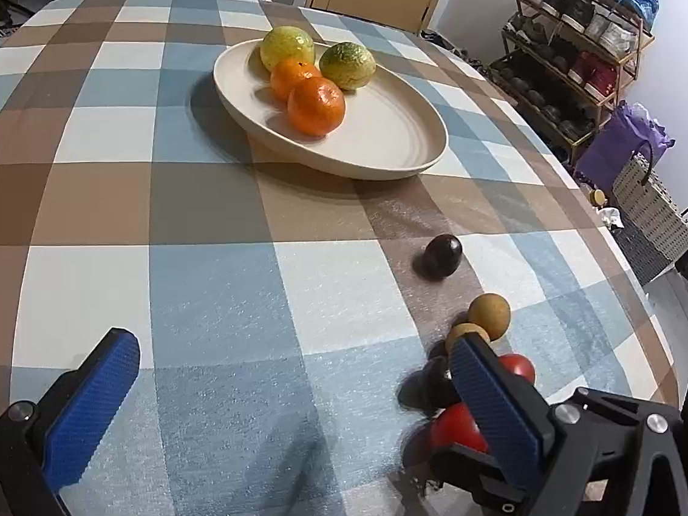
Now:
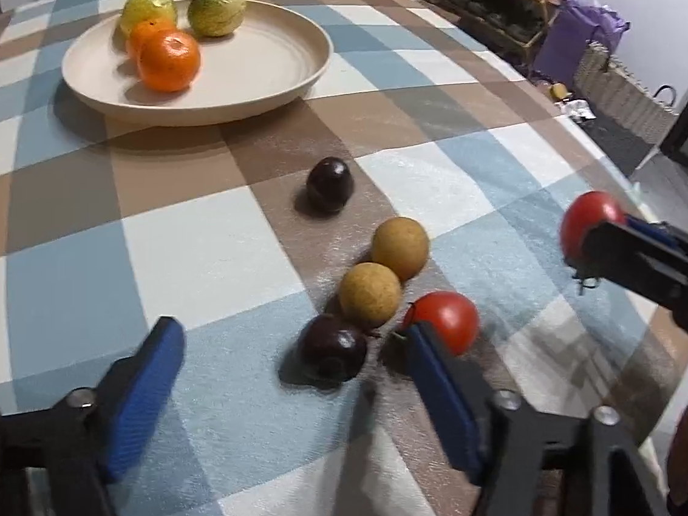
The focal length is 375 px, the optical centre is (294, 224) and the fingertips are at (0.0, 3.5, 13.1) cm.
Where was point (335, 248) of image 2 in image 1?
[440, 306]
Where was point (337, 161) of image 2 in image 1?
[454, 238]
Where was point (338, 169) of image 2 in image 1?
[453, 246]
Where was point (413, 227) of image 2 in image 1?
[504, 303]
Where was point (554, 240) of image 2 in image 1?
[583, 332]
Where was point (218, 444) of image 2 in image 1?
[352, 443]
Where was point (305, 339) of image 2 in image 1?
[428, 374]
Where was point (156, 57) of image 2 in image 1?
[312, 101]
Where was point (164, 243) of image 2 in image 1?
[310, 273]
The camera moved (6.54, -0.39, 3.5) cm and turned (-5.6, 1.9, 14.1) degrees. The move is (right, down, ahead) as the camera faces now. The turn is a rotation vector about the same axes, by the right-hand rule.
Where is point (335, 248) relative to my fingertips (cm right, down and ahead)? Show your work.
Match in image 1: (440, 306)
Lens distortion: too large to triangulate
Estimated depth: about 17.3 cm
Right of the camera = (x - centre x) * depth / focal length = (335 - 294) * 17.3 / 375 = 1.9 cm
Down from the camera = (y - centre y) * depth / focal length = (248 - 224) * 17.3 / 375 = 1.1 cm
From the fingertips = (right, down, depth) - fingertips = (1.9, 1.1, 17.3) - (0.0, 3.5, 13.1) = (1.9, -2.4, 4.2) cm
If I closed now, would that point be between the fingertips? no
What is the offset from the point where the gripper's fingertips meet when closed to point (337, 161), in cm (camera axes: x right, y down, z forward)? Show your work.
Match in image 1: (454, 238)
Lens distortion: too large to triangulate
Estimated depth: about 17.9 cm
Right of the camera = (x - centre x) * depth / focal length = (337 - 294) * 17.9 / 375 = 2.1 cm
Down from the camera = (y - centre y) * depth / focal length = (161 - 224) * 17.9 / 375 = -3.0 cm
From the fingertips = (right, down, depth) - fingertips = (2.1, -3.0, 17.9) - (0.0, 3.5, 13.1) = (2.1, -6.5, 4.8) cm
If I closed now, would that point be between the fingertips? no
